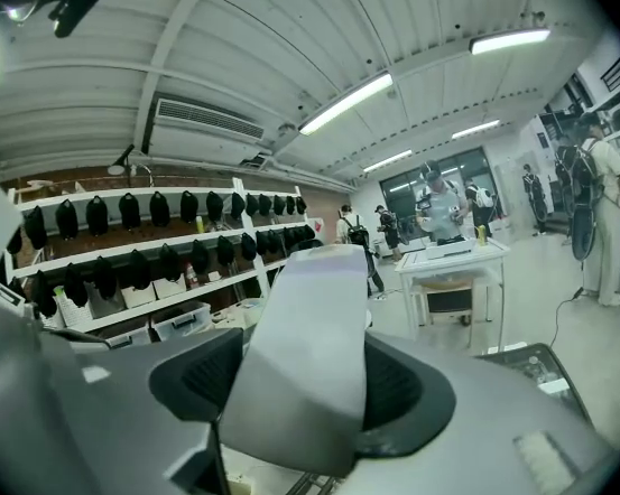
Check: the point at x=401, y=271 nearer than 2 metres to camera?
Yes.
The point at x=387, y=127: more than 7 metres from the lens or not?
No.
Is the point at x=283, y=202 nearer to the camera than the point at x=412, y=139, or the other way round? Answer in a sentence.
Between the point at x=412, y=139 and the point at x=283, y=202, the lens is nearest to the point at x=283, y=202.
Is the point at x=338, y=105 more than 0.6 metres from where the picture was taken?
Yes.
What's the distance to the point at x=336, y=118 from the camera position, in m? Answer in a sentence.
The point at x=336, y=118 sits 2.20 metres from the camera.
Checking: how far is the point at x=214, y=145 from the point at x=387, y=127, in m? Reply in plain English.
Straight-line distance, the point at x=214, y=145 to the point at x=387, y=127: 2.96 metres.
What's the distance between the point at x=412, y=139 and the point at x=338, y=105, in m? Answer in a sentence.
distance from the point at x=412, y=139 to the point at x=338, y=105 is roughly 2.54 metres
